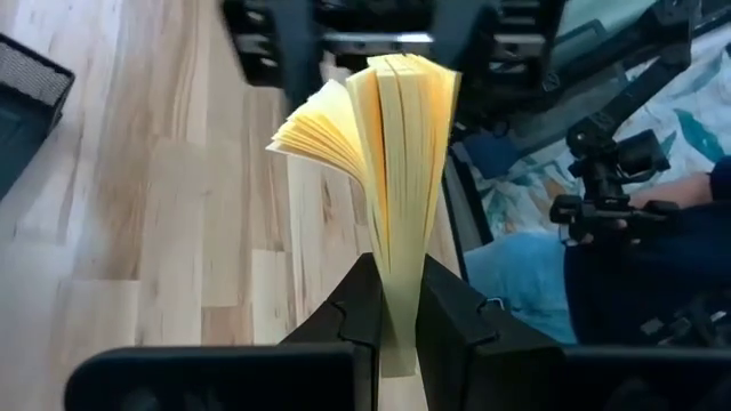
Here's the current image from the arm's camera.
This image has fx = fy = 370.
> please estimate depth for the point at x=42, y=105
A) 9.3 inches
B) 51.8 inches
C) 29.2 inches
D) 16.5 inches
A
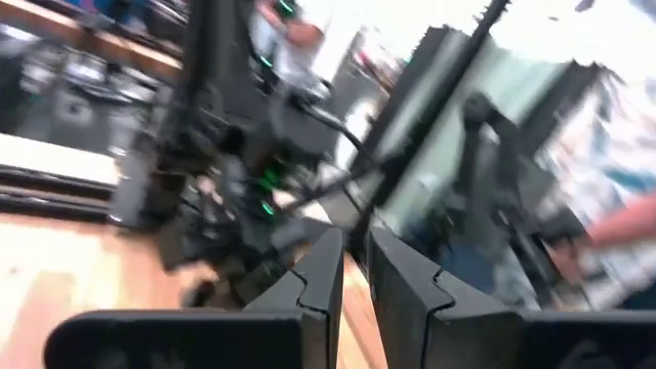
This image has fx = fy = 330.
> please estimate depth for the point at x=301, y=292
A) 2.5 inches
B) 4.9 inches
C) 1.3 inches
A
